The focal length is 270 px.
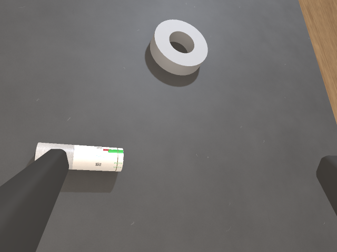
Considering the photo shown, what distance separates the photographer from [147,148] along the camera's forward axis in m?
0.266

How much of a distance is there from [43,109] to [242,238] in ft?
0.746

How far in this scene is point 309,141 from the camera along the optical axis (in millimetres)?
346

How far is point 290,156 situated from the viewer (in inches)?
12.81

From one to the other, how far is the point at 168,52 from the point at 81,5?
11.6 cm

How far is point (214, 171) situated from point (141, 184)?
8.1 cm

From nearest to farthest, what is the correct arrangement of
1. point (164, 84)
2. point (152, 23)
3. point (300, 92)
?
point (164, 84) < point (152, 23) < point (300, 92)

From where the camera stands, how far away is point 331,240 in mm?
297

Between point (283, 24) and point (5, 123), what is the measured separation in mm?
417

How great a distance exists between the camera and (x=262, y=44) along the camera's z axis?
0.393 metres

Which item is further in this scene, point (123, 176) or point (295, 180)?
point (295, 180)

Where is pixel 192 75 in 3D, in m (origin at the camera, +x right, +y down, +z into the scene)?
(0.030, -0.061, 0.323)

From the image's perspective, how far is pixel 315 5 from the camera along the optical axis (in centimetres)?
209.6

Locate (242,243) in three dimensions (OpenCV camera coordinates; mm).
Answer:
(73, 115, 260)

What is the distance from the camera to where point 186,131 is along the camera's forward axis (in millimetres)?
289

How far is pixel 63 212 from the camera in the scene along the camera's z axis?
0.715ft

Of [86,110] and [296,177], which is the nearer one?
[86,110]
